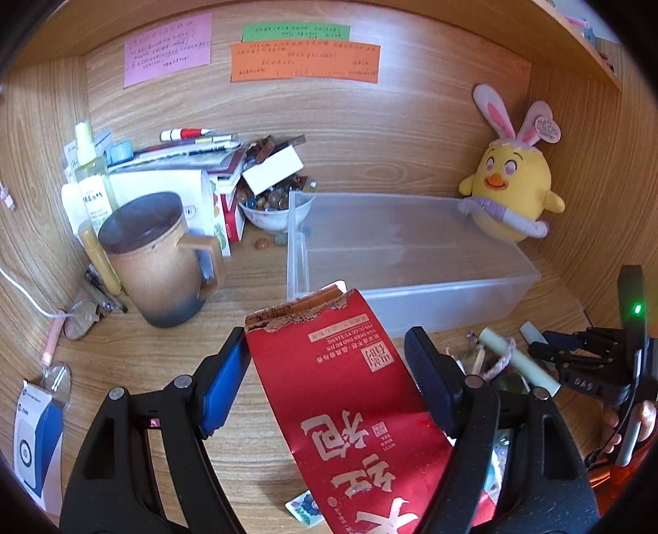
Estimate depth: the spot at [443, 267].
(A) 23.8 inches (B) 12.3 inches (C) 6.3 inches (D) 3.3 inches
(B)
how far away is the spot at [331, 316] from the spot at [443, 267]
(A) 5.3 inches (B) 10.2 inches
(B)
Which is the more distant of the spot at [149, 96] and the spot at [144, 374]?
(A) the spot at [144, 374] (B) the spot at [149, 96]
(B)
